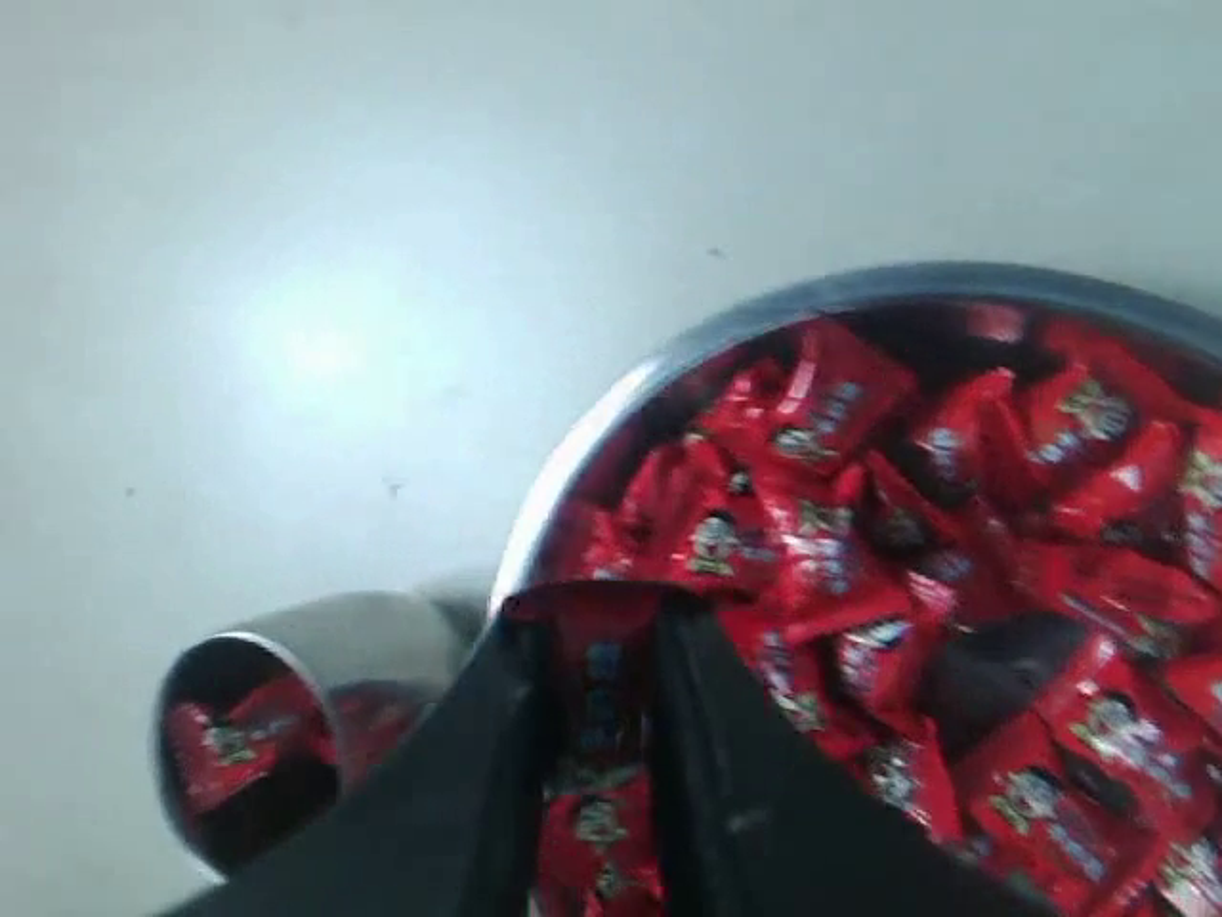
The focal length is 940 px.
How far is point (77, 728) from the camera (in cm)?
38.4
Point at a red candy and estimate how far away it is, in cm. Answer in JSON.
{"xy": [846, 386], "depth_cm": 22.0}
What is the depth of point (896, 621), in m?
0.215
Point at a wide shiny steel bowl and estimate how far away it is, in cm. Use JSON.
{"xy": [909, 306], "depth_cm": 21.5}
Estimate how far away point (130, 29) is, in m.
0.371
